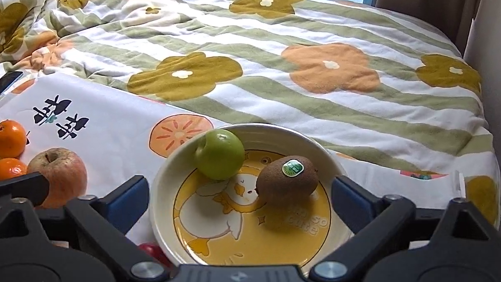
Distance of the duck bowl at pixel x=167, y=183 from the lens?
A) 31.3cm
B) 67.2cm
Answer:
A) 31.3cm
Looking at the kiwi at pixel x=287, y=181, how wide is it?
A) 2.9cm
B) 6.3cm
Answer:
B) 6.3cm
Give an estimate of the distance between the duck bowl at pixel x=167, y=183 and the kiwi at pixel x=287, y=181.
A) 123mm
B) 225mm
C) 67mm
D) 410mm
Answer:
A) 123mm
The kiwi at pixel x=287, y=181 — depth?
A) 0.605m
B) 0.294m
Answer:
B) 0.294m
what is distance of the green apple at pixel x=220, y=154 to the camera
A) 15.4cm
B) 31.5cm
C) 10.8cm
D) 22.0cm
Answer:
B) 31.5cm
